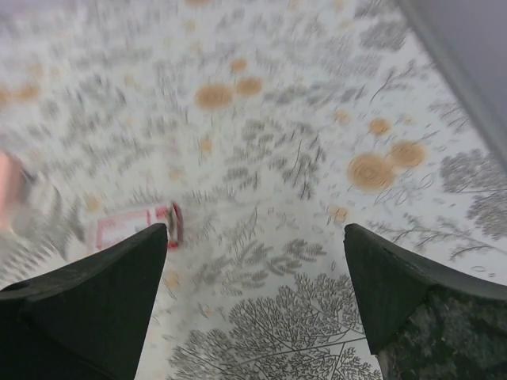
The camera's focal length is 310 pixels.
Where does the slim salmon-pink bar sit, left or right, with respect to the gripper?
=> left
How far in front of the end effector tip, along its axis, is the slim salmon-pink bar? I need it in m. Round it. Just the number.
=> 0.10
